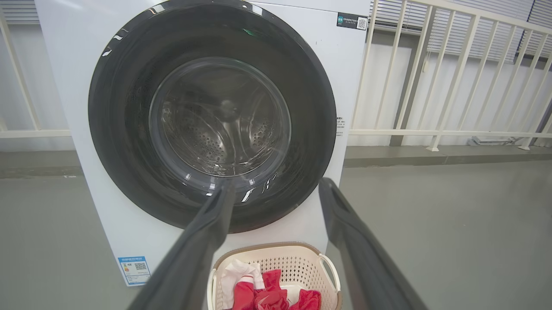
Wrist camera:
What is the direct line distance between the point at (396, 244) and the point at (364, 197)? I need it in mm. 353 mm or so.
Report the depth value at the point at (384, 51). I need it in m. Roughly 1.506 m.
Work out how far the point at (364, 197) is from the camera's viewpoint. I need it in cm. 115.9 cm, roughly.
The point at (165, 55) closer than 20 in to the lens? yes
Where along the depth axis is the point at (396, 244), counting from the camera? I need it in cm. Approximately 83.8 cm.
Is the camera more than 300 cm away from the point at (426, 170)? no
